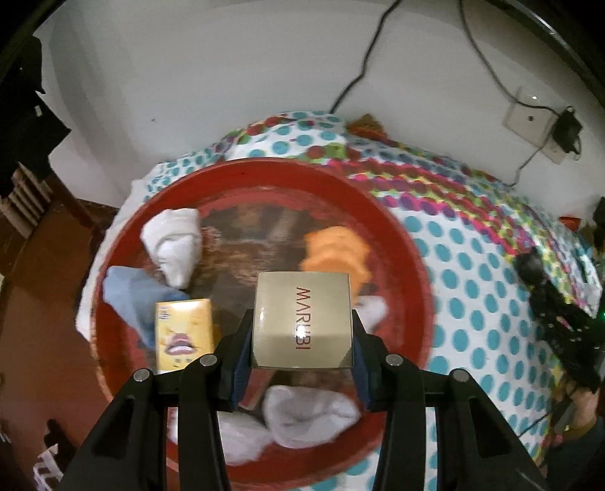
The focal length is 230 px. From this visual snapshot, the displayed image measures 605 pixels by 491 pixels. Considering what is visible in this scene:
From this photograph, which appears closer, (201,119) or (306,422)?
(306,422)

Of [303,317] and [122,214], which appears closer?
[303,317]

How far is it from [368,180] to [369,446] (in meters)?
0.297

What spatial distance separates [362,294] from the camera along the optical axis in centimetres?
21.6

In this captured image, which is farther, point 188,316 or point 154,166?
point 154,166

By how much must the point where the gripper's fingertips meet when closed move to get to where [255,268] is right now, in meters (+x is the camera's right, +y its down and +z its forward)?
(-0.046, -0.023, 0.098)

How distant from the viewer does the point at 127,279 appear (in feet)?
0.553

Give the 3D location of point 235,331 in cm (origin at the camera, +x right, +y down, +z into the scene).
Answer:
(-6.0, 6.7, 19.7)

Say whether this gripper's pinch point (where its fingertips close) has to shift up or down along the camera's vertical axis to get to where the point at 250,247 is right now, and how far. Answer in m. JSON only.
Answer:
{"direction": "up", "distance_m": 0.044}

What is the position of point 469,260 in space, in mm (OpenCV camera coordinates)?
(210, 4, 236)

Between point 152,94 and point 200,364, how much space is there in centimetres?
59.6

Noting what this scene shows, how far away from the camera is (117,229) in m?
0.431

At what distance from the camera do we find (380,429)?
0.126 m

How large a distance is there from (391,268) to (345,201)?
0.294ft

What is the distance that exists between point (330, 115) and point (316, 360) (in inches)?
15.25

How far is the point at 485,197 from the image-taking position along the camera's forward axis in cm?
29.4

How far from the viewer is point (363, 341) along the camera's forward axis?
0.280ft

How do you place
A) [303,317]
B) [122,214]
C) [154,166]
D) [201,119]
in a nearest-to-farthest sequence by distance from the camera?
[303,317] → [201,119] → [122,214] → [154,166]

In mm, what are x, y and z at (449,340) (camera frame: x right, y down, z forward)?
(150, 85, 191)

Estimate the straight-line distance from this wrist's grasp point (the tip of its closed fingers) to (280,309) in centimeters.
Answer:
3.8

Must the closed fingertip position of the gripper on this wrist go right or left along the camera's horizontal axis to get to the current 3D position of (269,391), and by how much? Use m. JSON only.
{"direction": "left", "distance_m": 0.022}

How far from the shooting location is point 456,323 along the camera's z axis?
0.655ft

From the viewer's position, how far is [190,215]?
217mm

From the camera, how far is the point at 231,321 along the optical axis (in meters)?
0.202

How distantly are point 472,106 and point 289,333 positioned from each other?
41.4 centimetres

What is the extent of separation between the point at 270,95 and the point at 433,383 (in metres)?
0.448

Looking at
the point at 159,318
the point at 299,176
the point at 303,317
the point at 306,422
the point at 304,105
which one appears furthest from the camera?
the point at 304,105
